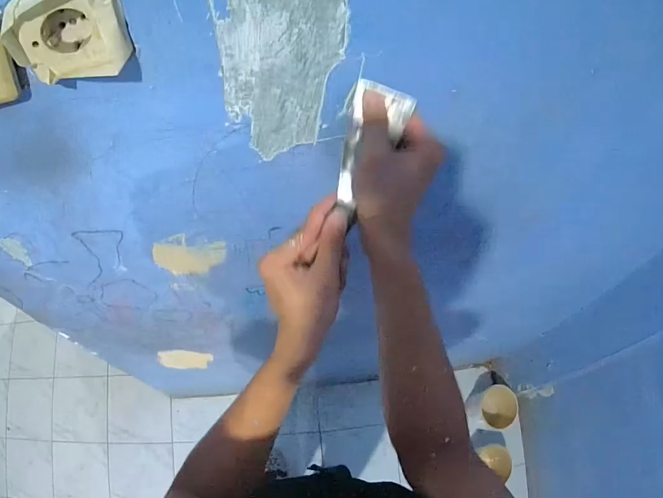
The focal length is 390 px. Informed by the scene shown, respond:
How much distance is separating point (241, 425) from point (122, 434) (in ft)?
4.724

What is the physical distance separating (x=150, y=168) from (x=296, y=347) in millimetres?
226

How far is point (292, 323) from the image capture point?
33.8cm

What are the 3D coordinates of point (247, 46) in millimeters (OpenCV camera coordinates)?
(-57, -156, 263)

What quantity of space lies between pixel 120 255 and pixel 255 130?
27.9 centimetres

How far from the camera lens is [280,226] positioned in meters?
0.490

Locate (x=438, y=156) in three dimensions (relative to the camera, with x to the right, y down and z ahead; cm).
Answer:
(8.9, -7.8, 31.0)

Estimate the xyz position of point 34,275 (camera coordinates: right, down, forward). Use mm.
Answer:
(-447, 24, 468)

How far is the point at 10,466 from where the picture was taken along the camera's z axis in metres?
1.207

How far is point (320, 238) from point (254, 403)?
17.1 cm

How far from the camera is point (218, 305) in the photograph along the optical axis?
68.4 cm

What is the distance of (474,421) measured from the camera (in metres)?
1.434

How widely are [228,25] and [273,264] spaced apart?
200mm

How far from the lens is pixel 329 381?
146.4 centimetres

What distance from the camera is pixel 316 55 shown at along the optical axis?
28.3 cm

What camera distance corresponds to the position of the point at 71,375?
148.1 cm

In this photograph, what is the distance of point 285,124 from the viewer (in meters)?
0.343
